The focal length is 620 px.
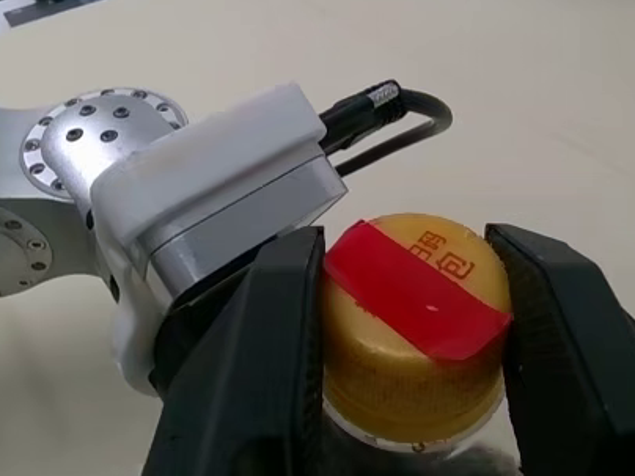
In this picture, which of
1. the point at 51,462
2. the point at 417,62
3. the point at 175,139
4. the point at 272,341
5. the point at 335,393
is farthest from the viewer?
the point at 417,62

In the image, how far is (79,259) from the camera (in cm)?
22.0

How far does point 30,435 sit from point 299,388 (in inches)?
10.00

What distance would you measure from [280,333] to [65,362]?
0.856ft

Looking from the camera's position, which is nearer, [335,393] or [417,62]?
[335,393]

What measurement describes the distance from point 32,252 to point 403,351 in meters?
0.173

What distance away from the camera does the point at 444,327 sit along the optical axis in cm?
8.0

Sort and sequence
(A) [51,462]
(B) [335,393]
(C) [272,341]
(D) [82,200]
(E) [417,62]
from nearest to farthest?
(C) [272,341] → (B) [335,393] → (D) [82,200] → (A) [51,462] → (E) [417,62]

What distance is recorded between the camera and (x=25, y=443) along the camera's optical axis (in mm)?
272

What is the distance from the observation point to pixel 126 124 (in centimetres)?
19.7

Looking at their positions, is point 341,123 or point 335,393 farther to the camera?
point 341,123

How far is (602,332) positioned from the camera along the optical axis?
0.067 m

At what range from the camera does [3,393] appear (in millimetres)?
291

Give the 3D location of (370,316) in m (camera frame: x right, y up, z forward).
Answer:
(0.007, -0.010, 0.083)

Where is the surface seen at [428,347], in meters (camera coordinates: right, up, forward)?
(0.014, -0.014, 0.078)

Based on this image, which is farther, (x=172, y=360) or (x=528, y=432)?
(x=172, y=360)

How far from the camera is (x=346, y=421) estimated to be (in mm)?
92

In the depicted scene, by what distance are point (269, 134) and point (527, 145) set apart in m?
0.285

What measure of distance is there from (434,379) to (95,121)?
15.8 cm

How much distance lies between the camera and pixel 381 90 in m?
0.157

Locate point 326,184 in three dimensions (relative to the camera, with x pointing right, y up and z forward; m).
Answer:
(0.002, 0.012, 0.132)

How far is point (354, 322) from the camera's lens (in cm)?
8.3

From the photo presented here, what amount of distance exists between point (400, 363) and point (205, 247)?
0.058 metres
